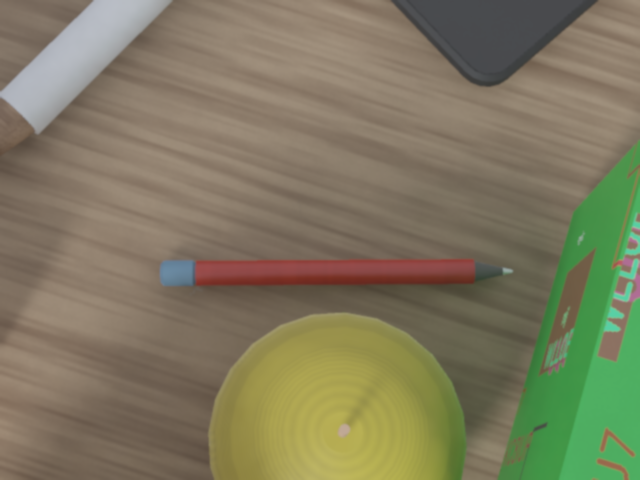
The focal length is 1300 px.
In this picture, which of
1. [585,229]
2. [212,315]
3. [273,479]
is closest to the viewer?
[273,479]

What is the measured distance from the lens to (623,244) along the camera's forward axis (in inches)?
12.22

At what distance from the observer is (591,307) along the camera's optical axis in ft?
1.068

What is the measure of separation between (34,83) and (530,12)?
0.514 ft

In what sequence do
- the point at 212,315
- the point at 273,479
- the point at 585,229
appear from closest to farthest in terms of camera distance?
the point at 273,479 → the point at 585,229 → the point at 212,315

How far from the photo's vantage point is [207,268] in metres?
0.394

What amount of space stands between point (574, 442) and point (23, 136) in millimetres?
196

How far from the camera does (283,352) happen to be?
1.119 ft

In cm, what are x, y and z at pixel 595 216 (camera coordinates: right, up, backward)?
(7.7, 0.7, -36.3)

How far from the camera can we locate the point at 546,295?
0.403 metres

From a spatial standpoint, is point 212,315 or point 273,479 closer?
point 273,479

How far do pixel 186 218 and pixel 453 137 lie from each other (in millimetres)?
88

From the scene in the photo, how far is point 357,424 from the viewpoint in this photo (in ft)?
1.075

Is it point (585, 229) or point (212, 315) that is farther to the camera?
point (212, 315)

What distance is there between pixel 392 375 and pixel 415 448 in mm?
19

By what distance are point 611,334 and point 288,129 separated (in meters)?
0.144

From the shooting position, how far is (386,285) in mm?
402

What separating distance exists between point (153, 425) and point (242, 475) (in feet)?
0.208

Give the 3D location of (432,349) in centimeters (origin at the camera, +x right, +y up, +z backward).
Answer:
(3.4, -3.3, -39.8)

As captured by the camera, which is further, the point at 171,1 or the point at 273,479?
the point at 171,1

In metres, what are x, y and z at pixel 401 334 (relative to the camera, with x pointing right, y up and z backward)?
(0.022, -0.026, -0.352)

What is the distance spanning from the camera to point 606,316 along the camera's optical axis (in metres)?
0.306

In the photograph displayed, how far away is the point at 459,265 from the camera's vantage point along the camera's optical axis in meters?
0.396
